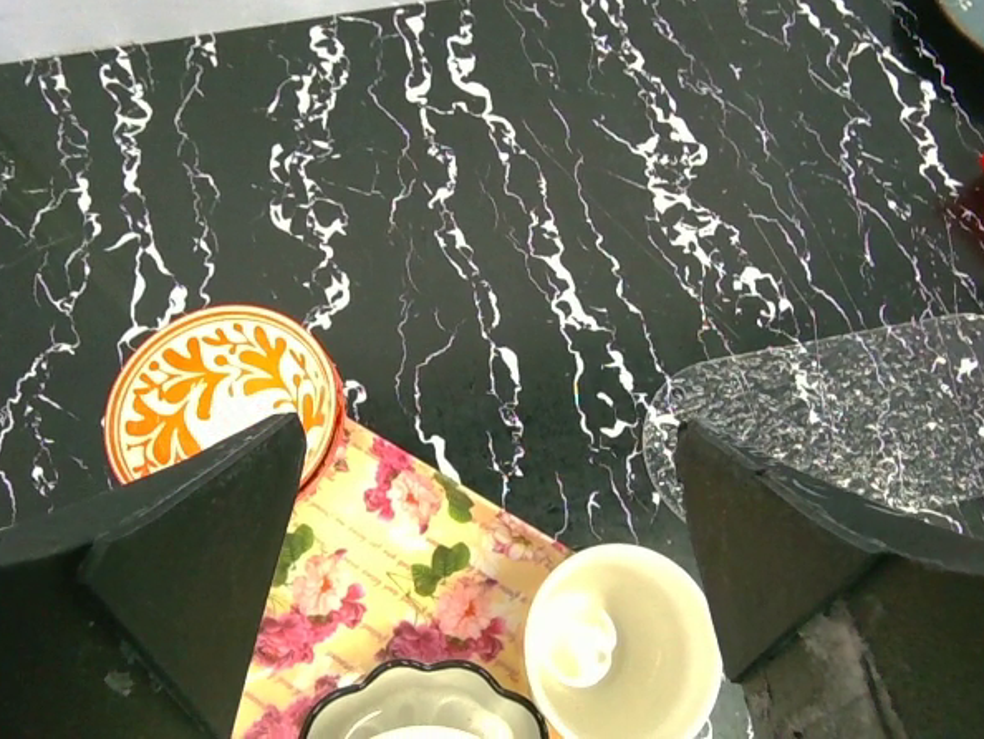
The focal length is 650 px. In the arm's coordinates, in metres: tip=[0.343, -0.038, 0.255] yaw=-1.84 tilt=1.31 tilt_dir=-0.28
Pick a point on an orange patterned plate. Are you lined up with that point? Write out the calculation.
Orange patterned plate: at (224, 367)
Spot straight below the gripper: (477, 562)
Error right in the picture ≈ -0.146 m
Error up in the picture ≈ 0.100 m
Picture right, in the arm's axes = (cos(yaw), sin(yaw)) = (cos(-1.84), sin(-1.84)) = (-0.266, -0.964)
Picture up, in the arm's axes = (-sin(yaw), cos(yaw)) = (0.964, -0.266)
Move = error right × picture right + error up × picture up = -0.146 × (-0.266, -0.964) + 0.100 × (0.964, -0.266) = (0.135, 0.114) m
Target = tip + move = (0.343, -0.038) + (0.135, 0.114) = (0.478, 0.076) m
Distance to move = √(0.135² + 0.114²) = 0.177 m
Lined up (within 0.02 m)? 0.177 ≥ 0.02, so no
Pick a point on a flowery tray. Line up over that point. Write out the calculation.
Flowery tray: at (401, 565)
Spot straight below the gripper: (477, 562)
Error right in the picture ≈ -0.042 m
Error up in the picture ≈ -0.002 m
Picture right, in the arm's axes = (cos(yaw), sin(yaw)) = (cos(-1.84), sin(-1.84)) = (-0.266, -0.964)
Picture up, in the arm's axes = (-sin(yaw), cos(yaw)) = (0.964, -0.266)
Move = error right × picture right + error up × picture up = -0.042 × (-0.266, -0.964) + (-0.002) × (0.964, -0.266) = (0.009, 0.041) m
Target = tip + move = (0.343, -0.038) + (0.009, 0.041) = (0.352, 0.003) m
Distance to move = √(0.009² + 0.041²) = 0.042 m
Already lined up (within 0.02 m)? 0.042 ≥ 0.02, so no
